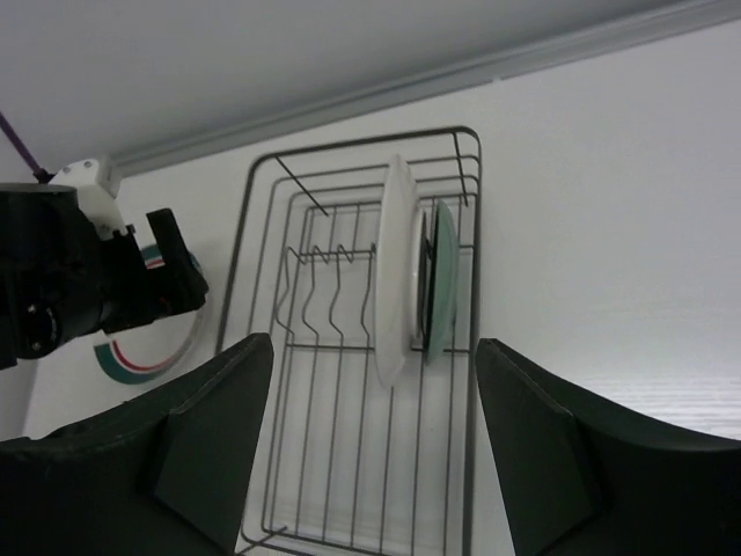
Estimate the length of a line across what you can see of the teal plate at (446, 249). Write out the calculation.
Actual span ≈ 12.4 cm
Opposite edges: (438, 356), (449, 210)
Span in pixels = sqrt((449 - 438)^2 + (356 - 210)^2) = 146 px
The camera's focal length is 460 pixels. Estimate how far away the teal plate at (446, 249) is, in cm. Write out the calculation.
Distance from the camera = focal length * actual span / span in pixels = 460 * 12.4 / 146 = 39.1 cm
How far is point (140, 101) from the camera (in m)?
0.67
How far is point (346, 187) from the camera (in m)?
0.57
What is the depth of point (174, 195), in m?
0.69
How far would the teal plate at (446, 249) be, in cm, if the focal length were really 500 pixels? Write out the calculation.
Distance from the camera = focal length * actual span / span in pixels = 500 * 12.4 / 146 = 42.5 cm
